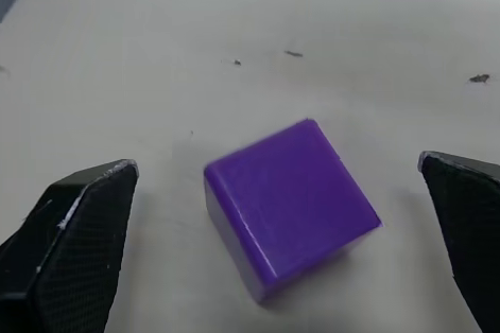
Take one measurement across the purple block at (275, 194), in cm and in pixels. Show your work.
Actual size ≈ 2.8 cm
Edge pixels: (245, 148), (319, 263)
Size in pixels = √((319 − 245)² + (263 − 148)²) = 137 px
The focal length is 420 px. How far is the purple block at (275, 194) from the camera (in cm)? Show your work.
Depth = focal length × actual size / size in pixels = 420 × 2.8 / 137 = 8.6 cm
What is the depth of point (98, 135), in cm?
12.1
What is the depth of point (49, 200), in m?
0.07
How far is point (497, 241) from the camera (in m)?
0.07
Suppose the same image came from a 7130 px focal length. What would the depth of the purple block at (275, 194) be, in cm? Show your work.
Depth = focal length × actual size / size in pixels = 7130 × 2.8 / 137 = 145.7 cm
